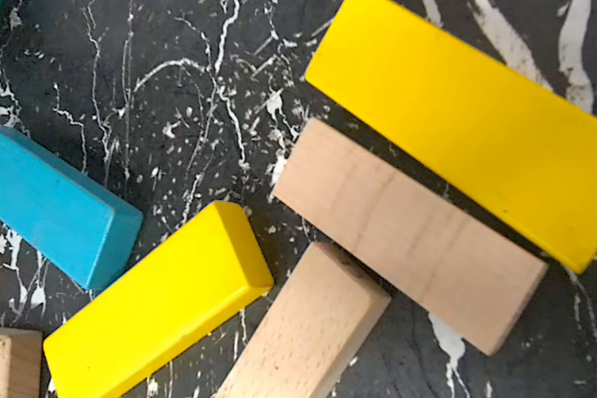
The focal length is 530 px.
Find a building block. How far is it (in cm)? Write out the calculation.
Pixel: (189, 288)
Opposite edges: (125, 273), (182, 352)
Apparent size = sqrt((182 - 125)^2 + (352 - 273)^2) = 97 px
True size: about 3.3 cm
Distance from the camera = focal length * true size / apparent size = 530 * 3.3 / 97 = 18.0 cm
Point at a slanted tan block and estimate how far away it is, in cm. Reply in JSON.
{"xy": [283, 373], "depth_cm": 15.3}
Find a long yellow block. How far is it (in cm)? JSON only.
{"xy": [483, 123], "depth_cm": 13.3}
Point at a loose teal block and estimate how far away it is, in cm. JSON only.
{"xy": [48, 205], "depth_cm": 20.4}
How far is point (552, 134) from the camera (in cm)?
12.5
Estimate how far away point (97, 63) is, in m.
0.22
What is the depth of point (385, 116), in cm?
14.6
